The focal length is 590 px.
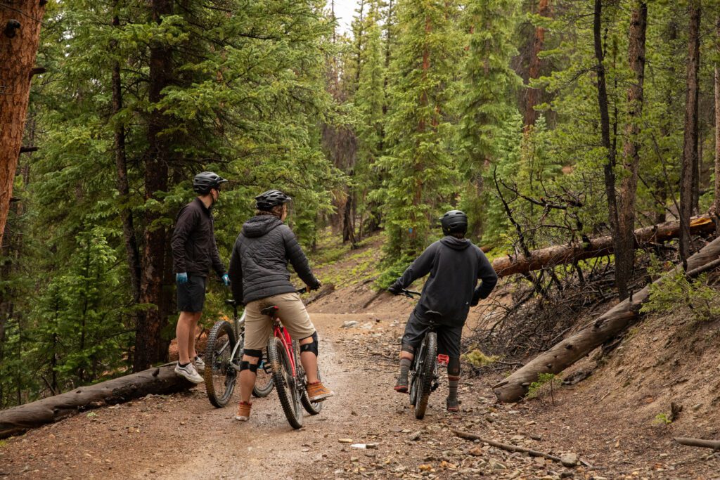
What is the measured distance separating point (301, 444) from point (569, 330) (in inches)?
202

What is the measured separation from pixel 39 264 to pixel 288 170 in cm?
1212

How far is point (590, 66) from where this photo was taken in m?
8.52

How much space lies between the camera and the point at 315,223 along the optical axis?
35562 millimetres

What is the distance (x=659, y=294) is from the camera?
682 centimetres

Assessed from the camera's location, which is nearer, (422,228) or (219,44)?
(219,44)

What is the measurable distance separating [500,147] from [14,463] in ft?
71.4

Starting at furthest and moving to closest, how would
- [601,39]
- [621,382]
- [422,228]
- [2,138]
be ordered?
1. [422,228]
2. [601,39]
3. [621,382]
4. [2,138]

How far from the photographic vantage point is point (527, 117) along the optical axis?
91.4ft

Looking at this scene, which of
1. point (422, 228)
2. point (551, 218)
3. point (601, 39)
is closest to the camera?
point (601, 39)

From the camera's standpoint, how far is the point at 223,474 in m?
5.26

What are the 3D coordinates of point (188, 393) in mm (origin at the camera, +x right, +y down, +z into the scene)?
(-2442, 2186, 8414)

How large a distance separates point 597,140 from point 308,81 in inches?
258

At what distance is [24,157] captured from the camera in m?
17.5

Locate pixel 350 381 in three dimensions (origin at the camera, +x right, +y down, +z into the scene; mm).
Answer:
(-150, 2242, 9312)

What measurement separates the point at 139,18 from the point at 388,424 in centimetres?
754

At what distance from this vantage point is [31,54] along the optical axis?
509 centimetres

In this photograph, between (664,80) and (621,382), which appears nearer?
(621,382)

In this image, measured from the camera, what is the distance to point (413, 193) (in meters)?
22.4

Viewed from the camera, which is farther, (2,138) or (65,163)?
(65,163)

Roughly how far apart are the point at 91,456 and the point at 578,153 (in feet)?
24.6

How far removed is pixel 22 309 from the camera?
19.4 metres

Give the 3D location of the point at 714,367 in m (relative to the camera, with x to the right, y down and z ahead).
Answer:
(3.67, 1.32, 6.11)
